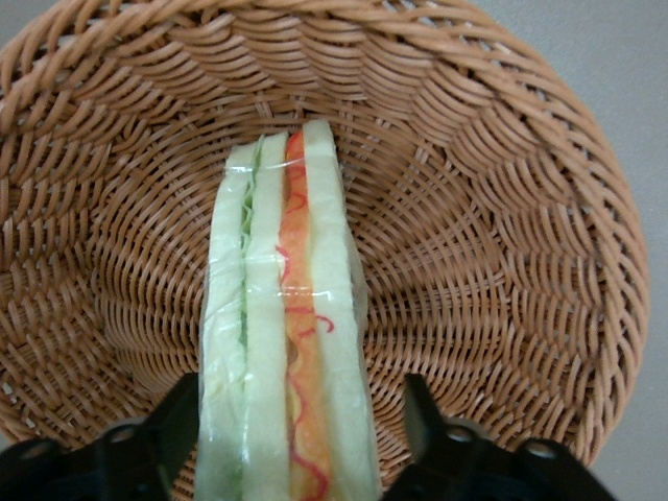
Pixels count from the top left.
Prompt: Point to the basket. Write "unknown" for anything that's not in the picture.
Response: (501, 209)

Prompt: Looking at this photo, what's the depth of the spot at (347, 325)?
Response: 0.125m

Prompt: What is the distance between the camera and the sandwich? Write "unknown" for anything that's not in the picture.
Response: 0.121m

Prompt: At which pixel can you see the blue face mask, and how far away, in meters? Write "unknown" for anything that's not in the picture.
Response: unknown

